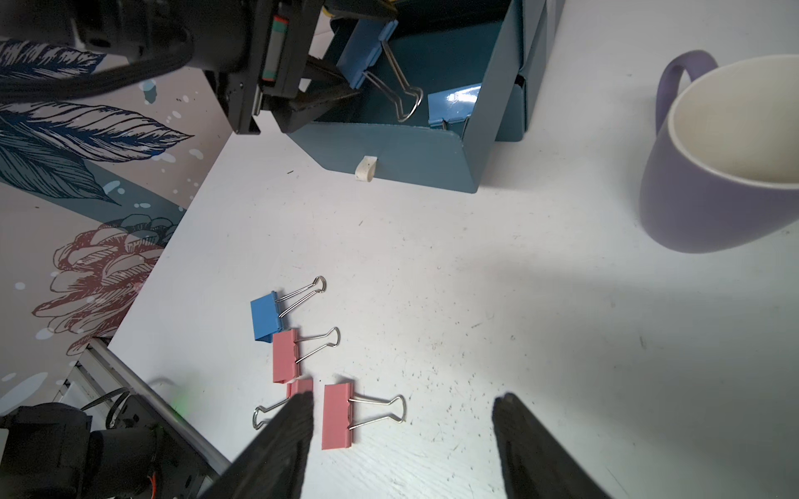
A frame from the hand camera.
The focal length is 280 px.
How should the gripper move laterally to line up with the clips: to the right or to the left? left
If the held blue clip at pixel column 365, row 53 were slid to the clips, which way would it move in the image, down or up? down
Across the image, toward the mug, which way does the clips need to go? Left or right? right
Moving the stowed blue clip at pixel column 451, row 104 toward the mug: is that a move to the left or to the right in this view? right
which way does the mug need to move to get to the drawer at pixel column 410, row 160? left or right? left
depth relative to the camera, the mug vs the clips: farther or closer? closer
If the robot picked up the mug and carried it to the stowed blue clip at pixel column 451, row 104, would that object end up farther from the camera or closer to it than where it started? farther
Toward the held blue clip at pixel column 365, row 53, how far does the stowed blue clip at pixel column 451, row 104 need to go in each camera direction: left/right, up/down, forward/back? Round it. left 3 in / up 1 in / back 2 in
